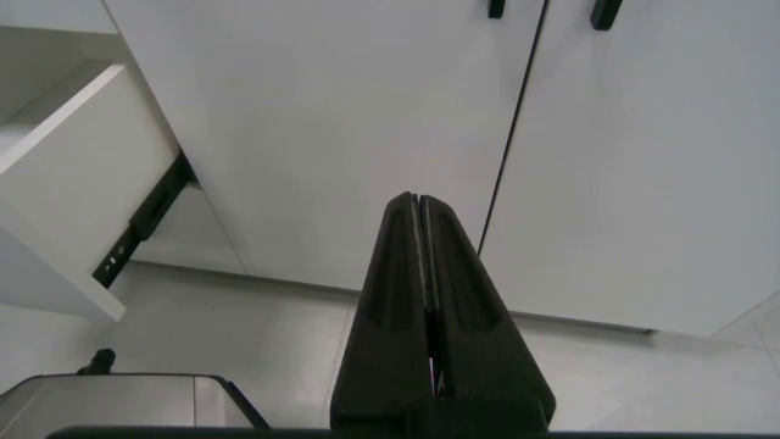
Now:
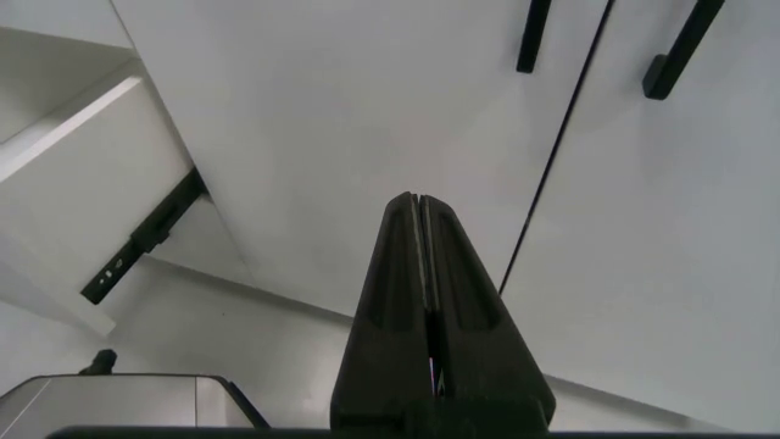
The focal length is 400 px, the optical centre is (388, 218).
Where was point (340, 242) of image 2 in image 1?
[331, 210]
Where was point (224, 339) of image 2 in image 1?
[219, 331]
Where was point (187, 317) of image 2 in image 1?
[176, 316]
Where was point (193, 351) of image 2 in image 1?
[188, 348]
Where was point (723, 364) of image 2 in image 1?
[675, 273]
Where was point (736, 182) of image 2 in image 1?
[669, 100]
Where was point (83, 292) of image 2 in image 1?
[94, 275]
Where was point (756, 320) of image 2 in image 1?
[696, 225]
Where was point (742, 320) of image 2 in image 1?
[686, 227]
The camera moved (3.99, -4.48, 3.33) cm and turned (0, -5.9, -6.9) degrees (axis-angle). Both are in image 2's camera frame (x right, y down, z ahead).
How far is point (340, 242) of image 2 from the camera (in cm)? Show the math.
In image 1: (331, 210)
Lens distortion: small
Without the rotation = (331, 210) rotated by (0, 5.9, 6.9) degrees = (374, 206)
Shift in y = 206 - 242 = -36 px
Pixels from centre = 206 - 218 = -12 px
Depth = (focal length × move down - pixels from centre × move ahead) / shift = (400 × (-4.48) - (-12) × 3.33) / (-36) = (-1792 - (-39.96)) / (-36) = -1752.04 / (-36) = 48.7 cm
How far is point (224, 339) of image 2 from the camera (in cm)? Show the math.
In image 1: (219, 331)
Lens distortion: small
Without the rotation = (219, 331) rotated by (0, 5.9, 6.9) degrees = (254, 309)
Shift in x = 254 - 224 = 30 px
Pixels from centre = 254 - 388 = -134 px
Depth = (focal length × move right - pixels from centre × move ahead) / shift = (400 × 3.99 - (-134) × 3.33) / 30 = (1596 - (-446.22)) / 30 = 2042.22 / 30 = 68.1 cm
